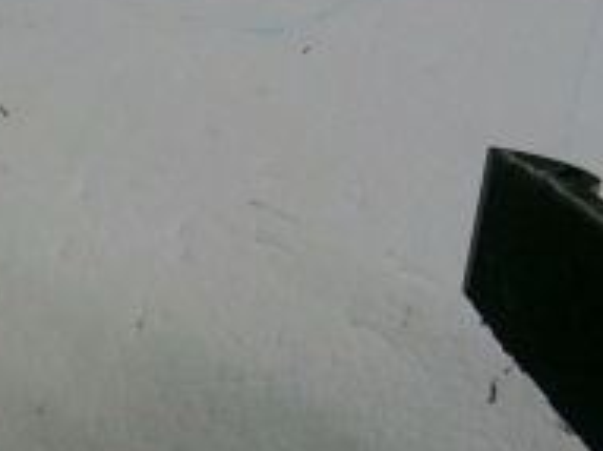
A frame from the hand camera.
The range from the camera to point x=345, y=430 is 13.6 cm.
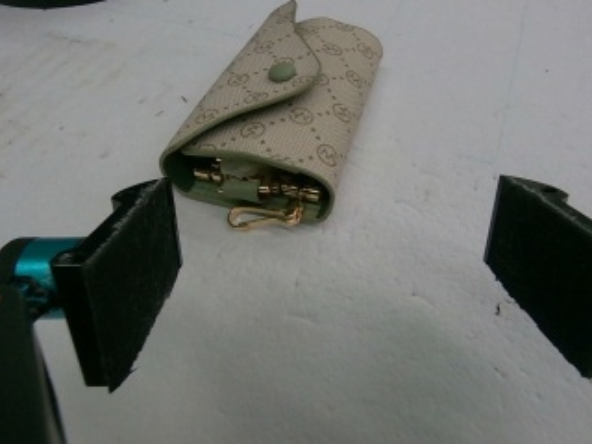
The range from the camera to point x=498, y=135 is 17.1 cm.
